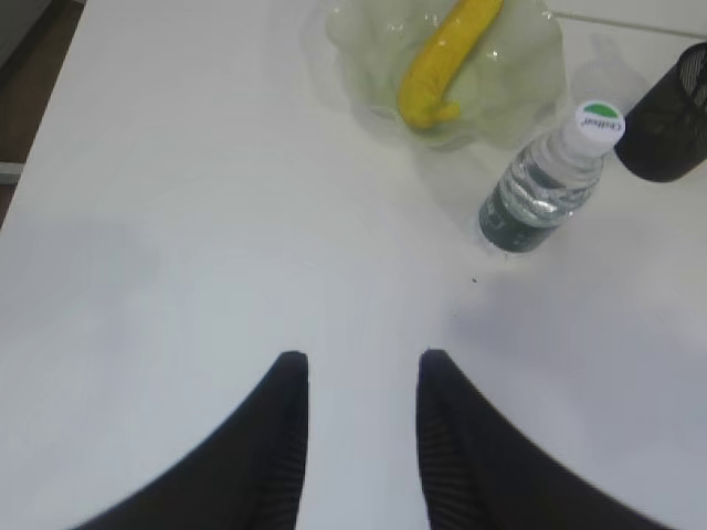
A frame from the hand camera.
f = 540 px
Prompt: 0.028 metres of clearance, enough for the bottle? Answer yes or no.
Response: no

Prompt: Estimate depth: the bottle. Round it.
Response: 0.36 metres

